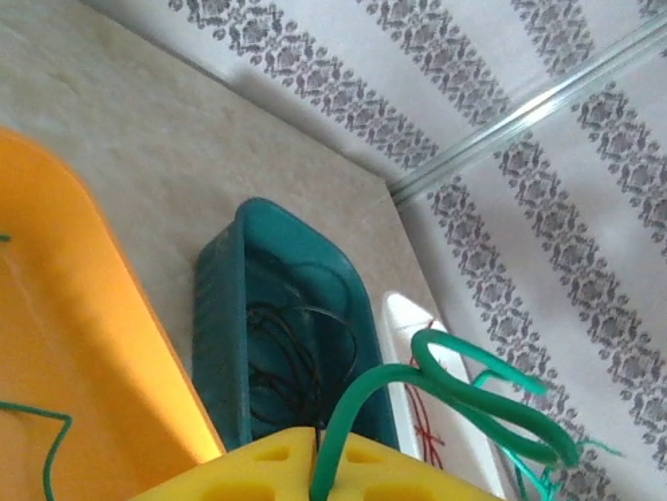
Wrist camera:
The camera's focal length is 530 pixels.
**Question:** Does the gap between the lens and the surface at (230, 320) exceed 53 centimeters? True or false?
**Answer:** false

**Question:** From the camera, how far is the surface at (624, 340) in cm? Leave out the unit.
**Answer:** 74.4

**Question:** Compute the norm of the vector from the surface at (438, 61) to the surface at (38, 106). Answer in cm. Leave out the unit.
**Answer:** 52.4

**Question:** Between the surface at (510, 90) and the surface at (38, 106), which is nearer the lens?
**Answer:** surface at (38, 106)

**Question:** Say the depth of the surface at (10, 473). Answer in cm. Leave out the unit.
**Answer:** 23.3

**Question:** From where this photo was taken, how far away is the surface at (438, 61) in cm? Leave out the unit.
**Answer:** 72.3

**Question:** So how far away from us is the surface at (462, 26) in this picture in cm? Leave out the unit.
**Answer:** 68.1

